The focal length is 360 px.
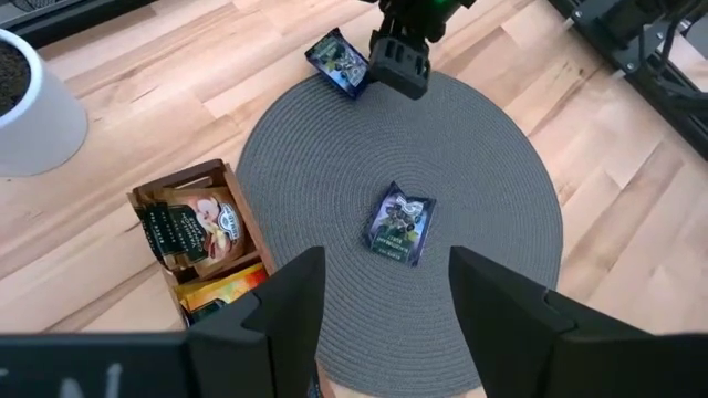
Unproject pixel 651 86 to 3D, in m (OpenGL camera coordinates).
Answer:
(0.438, 0.172, -0.527)

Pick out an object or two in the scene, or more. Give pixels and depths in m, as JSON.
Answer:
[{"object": "long wooden tray", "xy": [183, 179], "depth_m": 0.275}]

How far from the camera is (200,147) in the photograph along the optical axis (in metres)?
0.356

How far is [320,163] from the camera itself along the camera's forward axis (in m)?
0.380

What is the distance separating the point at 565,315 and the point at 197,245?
0.250 metres

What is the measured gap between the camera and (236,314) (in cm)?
6.5

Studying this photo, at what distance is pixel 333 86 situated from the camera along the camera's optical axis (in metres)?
0.409

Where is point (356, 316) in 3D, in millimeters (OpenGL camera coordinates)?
(0, -109, -341)

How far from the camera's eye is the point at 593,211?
1.472 feet

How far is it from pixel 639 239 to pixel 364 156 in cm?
37.2

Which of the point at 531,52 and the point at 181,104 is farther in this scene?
the point at 531,52

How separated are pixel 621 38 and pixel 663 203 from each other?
24.7 cm

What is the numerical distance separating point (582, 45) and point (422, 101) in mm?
310

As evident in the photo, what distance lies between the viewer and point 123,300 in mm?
301

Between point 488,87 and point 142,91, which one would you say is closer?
point 142,91

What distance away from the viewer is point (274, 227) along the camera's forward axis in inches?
13.69

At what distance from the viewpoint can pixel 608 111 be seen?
1.683 feet

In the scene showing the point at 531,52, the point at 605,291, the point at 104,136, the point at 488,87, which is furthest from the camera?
the point at 531,52
